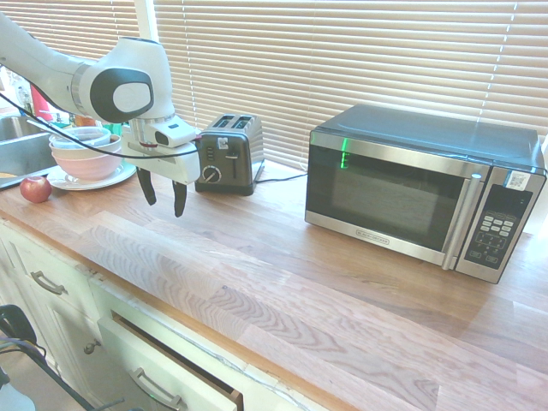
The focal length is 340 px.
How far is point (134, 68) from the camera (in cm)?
54.6
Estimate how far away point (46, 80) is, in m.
0.543
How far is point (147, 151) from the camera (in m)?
0.686
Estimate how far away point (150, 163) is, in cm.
69.5
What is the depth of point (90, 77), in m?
0.509
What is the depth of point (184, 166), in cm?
63.6
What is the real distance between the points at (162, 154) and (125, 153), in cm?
11.7
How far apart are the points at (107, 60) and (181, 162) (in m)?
0.199
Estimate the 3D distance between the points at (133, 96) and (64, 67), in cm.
11.7
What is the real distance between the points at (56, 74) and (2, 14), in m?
0.098
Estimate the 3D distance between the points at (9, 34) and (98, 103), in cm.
14.0
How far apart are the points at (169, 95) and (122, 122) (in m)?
0.113
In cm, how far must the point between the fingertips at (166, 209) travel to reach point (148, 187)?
6.2
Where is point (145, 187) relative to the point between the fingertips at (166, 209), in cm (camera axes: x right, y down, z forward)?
-4.1, -4.9, -1.3
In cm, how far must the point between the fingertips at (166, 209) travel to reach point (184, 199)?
6.9
